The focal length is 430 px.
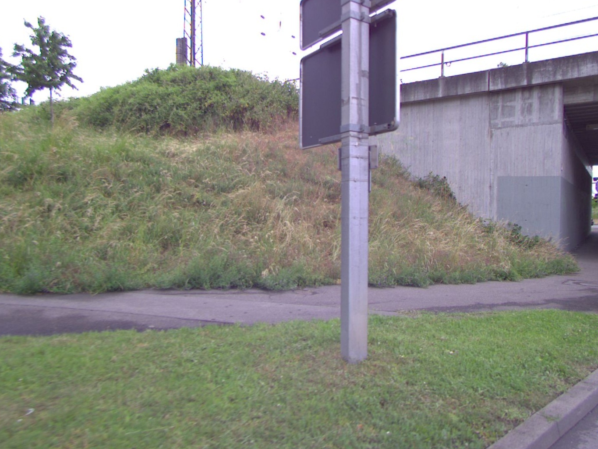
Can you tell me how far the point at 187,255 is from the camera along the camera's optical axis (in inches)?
302

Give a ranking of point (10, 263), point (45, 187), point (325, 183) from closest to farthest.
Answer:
point (10, 263) < point (45, 187) < point (325, 183)

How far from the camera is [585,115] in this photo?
53.9 feet

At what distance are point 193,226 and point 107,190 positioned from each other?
2.74 meters

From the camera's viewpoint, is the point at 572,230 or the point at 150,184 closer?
the point at 150,184

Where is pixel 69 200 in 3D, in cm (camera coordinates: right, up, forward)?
(-485, 49, 903)

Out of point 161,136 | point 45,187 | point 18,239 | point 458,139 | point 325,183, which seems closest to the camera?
point 18,239

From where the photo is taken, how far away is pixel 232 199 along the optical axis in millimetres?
10125

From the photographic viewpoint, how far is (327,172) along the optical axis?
40.8ft

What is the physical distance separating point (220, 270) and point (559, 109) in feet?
40.3

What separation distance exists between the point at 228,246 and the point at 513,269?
6251mm

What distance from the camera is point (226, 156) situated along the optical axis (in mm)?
12838

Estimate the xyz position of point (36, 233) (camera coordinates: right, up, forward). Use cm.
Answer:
(-500, -17, 812)

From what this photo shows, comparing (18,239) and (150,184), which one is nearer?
(18,239)

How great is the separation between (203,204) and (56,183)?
3197mm

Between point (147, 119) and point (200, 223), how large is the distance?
8.16 m

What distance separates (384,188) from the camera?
13204mm

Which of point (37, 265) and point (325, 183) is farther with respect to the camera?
point (325, 183)

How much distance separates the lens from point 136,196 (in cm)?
973

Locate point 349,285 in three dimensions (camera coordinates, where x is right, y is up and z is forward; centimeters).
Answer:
(90, -105, 786)

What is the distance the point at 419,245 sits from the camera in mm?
10848

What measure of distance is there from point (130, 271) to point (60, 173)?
4.72 metres

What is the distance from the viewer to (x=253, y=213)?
32.5 ft
